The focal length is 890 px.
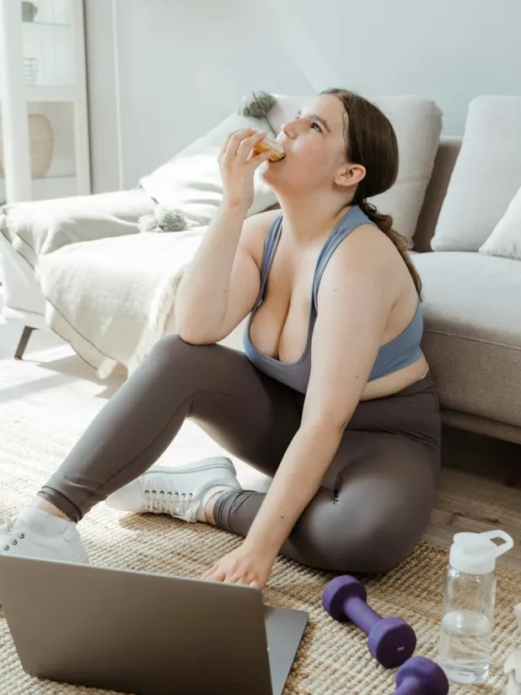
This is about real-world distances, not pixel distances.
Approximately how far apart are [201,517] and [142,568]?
7.3 inches

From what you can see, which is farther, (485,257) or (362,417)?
(485,257)

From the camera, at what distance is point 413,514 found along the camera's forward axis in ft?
4.73

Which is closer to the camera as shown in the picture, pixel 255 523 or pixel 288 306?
pixel 255 523

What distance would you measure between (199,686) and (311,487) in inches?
14.3

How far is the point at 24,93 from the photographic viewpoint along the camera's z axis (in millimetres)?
3567

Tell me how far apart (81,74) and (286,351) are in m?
2.61

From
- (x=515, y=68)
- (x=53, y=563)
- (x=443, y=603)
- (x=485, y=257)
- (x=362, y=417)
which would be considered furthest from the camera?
(x=515, y=68)

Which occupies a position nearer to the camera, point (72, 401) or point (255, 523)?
point (255, 523)

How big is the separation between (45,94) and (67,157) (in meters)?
0.28

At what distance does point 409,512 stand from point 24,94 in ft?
9.02

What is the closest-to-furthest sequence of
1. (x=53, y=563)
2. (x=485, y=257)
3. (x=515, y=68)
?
(x=53, y=563)
(x=485, y=257)
(x=515, y=68)

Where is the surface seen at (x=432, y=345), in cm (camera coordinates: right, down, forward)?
(35, 0, 179)

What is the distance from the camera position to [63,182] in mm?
3802

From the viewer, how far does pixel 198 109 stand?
348 centimetres

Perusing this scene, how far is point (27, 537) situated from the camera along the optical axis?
1.37 m

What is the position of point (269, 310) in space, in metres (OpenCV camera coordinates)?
(0.02, -0.07, 1.63)

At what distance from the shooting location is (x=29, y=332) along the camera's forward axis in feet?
9.14

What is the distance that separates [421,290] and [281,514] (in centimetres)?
58

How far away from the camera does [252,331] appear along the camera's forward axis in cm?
165

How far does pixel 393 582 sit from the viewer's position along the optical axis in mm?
1484

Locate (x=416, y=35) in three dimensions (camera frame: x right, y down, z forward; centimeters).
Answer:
(50, -99, 282)

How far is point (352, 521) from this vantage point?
4.66ft
